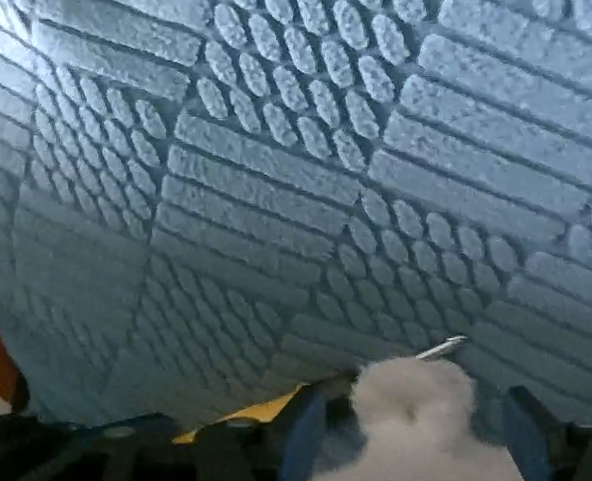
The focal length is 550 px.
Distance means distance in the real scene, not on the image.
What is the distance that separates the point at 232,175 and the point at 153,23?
56 mm

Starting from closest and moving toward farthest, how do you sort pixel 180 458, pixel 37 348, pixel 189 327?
pixel 180 458 < pixel 189 327 < pixel 37 348

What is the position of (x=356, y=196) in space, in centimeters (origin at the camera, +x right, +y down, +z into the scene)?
(1.9, -1.4, 17.2)

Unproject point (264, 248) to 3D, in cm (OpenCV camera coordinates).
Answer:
(-1.1, 0.3, 19.8)

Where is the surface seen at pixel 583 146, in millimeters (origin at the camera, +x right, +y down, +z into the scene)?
(75, -26, 131)

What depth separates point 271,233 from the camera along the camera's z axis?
0.632 feet

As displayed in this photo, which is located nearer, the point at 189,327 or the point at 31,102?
the point at 31,102

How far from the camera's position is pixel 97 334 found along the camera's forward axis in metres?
0.253

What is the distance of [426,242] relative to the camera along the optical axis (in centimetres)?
17.4

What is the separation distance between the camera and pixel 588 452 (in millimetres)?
72

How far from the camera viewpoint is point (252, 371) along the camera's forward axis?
0.238 m

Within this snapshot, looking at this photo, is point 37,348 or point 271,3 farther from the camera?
point 37,348

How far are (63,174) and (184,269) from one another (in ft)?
0.210

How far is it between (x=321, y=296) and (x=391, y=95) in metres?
0.084

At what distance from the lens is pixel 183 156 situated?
0.607ft

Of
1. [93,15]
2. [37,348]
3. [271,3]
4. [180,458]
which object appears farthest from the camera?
[37,348]

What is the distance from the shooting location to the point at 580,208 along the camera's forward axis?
0.142 metres

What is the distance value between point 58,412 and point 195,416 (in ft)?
0.299

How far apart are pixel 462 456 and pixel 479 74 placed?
12.5 cm

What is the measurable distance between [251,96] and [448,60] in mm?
61

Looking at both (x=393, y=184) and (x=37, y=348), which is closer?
(x=393, y=184)

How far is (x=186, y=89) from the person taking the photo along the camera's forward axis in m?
0.169

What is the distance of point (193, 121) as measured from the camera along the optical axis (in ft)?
0.575
